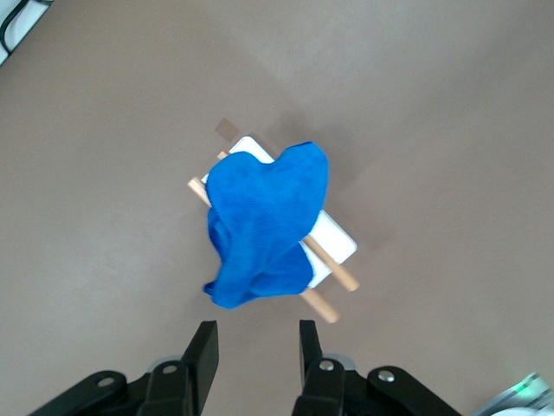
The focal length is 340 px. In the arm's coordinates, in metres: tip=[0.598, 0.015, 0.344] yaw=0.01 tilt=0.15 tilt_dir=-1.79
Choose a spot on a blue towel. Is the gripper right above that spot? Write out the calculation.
Blue towel: pixel (266, 204)
Going straight down, the gripper lands at: (275, 234)
Offset right in the picture ~ -0.009 m
Offset up in the picture ~ 0.028 m
Picture right, in the arm's axes = (cos(yaw), sin(yaw)) = (cos(0.01), sin(0.01)) = (1.000, 0.010)
Picture up, in the arm's axes = (-sin(yaw), cos(yaw)) = (-0.010, 1.000)
Move = offset right * picture right + offset up * picture up = -0.009 * (1.000, 0.010) + 0.028 * (-0.010, 1.000) = (-0.009, 0.028) m
Goal = tip + move = (0.598, 0.015) + (-0.009, 0.028) = (0.589, 0.043) m
Distance to move = sqrt((-0.009)**2 + 0.028**2) = 0.029 m
Lined up (within 0.02 m)? 0.029 >= 0.02, so no
